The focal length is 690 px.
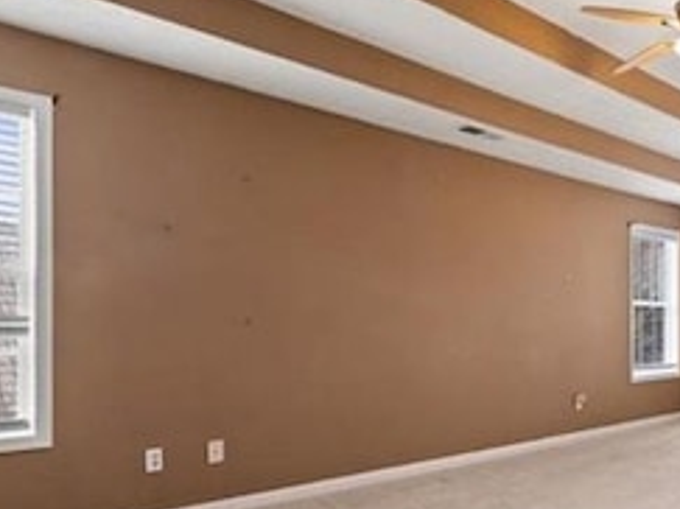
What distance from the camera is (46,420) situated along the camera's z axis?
147 inches

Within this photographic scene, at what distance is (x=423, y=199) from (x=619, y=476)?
2345mm

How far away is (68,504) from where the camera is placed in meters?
3.72

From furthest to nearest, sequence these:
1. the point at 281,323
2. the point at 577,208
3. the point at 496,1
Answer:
the point at 577,208
the point at 281,323
the point at 496,1

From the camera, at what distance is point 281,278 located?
14.5 feet

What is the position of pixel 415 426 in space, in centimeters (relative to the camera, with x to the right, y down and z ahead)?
(54, 119, 477)

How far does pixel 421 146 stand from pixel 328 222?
920mm

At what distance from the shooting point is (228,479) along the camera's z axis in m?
4.10

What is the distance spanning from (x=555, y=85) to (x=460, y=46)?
0.75 metres

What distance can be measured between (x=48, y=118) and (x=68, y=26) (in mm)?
430

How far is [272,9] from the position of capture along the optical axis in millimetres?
3821

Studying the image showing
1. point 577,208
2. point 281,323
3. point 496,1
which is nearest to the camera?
point 496,1

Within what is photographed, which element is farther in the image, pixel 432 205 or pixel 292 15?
pixel 432 205

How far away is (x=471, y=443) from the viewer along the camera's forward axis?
5.01 meters

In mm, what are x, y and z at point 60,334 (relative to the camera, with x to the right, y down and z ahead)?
(-1223, 416, 3828)

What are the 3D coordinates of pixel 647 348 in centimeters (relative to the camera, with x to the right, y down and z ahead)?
(306, 91, 638)

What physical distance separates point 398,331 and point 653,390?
3.10 m

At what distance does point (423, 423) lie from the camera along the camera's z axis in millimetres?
4805

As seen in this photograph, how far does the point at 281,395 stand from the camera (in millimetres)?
4340

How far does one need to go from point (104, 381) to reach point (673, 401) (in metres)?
5.13

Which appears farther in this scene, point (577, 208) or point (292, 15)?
point (577, 208)

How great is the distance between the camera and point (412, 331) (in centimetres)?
484

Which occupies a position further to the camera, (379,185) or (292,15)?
(379,185)
